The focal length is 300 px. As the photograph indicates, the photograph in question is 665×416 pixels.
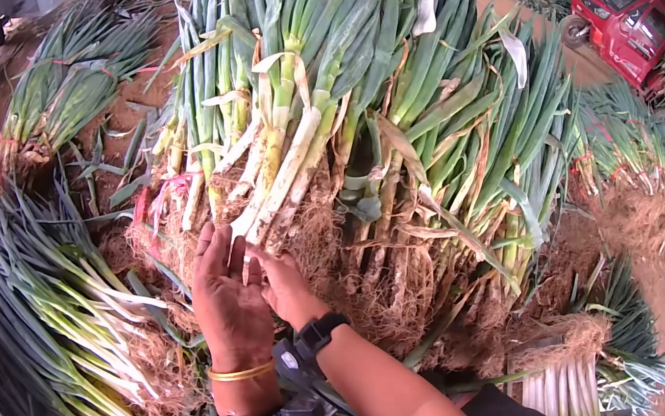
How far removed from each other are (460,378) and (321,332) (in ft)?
2.066

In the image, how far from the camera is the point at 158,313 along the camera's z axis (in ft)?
2.032

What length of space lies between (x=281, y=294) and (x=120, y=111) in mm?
1056

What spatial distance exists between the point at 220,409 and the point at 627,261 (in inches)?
75.93

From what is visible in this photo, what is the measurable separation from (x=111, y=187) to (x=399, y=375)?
982 mm

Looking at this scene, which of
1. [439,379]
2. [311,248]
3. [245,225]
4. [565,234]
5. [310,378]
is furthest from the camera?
[565,234]

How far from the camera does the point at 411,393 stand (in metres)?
0.262

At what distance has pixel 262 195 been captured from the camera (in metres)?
0.460

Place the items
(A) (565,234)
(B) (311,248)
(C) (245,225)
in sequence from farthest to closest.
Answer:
(A) (565,234)
(B) (311,248)
(C) (245,225)

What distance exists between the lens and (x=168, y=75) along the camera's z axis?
41.66 inches

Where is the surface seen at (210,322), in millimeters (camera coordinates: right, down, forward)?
(-100, 93, 218)

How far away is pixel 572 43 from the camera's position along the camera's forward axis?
2354 millimetres

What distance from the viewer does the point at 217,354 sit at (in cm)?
21.7

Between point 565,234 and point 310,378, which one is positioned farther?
point 565,234

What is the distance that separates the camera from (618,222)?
108.8cm

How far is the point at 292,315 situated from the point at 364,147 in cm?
35.7

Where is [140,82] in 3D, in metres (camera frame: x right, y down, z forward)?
(-0.806, -0.510, 0.983)

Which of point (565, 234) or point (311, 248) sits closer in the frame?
point (311, 248)

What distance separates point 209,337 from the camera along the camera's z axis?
0.723ft

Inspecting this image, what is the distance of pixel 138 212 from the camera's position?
60.8 cm

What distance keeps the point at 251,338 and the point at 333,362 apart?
4.67 inches

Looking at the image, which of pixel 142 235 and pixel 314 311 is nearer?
pixel 314 311

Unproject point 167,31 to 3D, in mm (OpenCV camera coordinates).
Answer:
(-811, -834, 1105)
